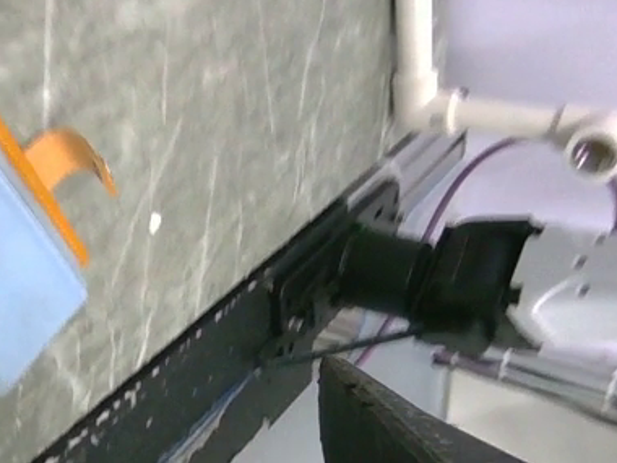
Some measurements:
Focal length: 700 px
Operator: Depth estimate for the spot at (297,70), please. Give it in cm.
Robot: 45.4 cm
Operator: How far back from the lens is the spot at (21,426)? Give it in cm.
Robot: 29.2 cm
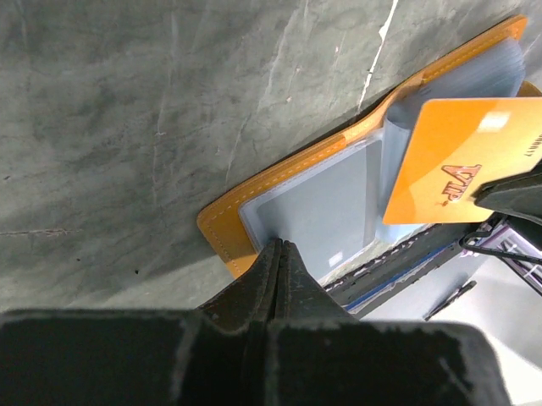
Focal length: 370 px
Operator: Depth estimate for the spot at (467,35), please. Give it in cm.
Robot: 13.9 cm
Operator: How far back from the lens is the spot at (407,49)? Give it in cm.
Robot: 12.3 cm
